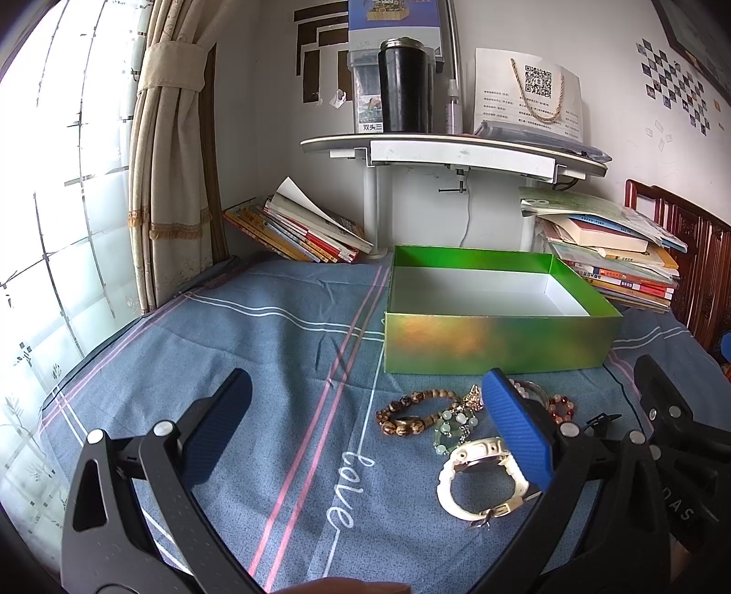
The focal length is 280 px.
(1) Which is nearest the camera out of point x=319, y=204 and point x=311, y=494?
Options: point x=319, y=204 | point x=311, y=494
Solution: point x=311, y=494
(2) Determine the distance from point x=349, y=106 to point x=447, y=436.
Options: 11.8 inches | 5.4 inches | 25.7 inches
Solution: 25.7 inches
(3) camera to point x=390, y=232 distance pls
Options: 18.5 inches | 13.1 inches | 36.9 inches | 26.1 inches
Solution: 26.1 inches
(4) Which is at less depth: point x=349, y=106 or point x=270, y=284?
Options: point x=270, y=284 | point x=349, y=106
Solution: point x=270, y=284
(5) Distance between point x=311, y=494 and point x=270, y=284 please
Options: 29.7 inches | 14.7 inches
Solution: 14.7 inches
